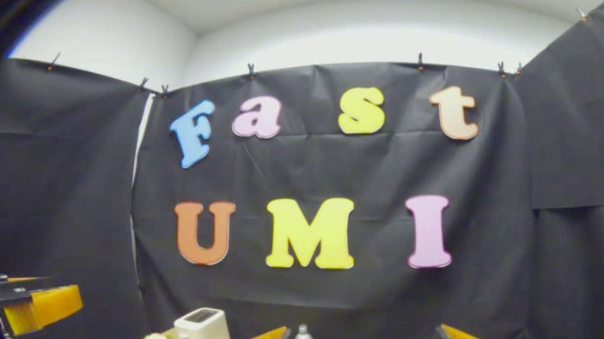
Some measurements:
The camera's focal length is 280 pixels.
Prompt: Report the depth value at the surface at 282,211. In cm, please.
Response: 114 centimeters

Prompt: Tell me the distance between the camera and the surface at 186,208. In cm, please.
Response: 126 centimeters

Prompt: closer one? the surface at 188,156 / the surface at 224,58
Response: the surface at 188,156

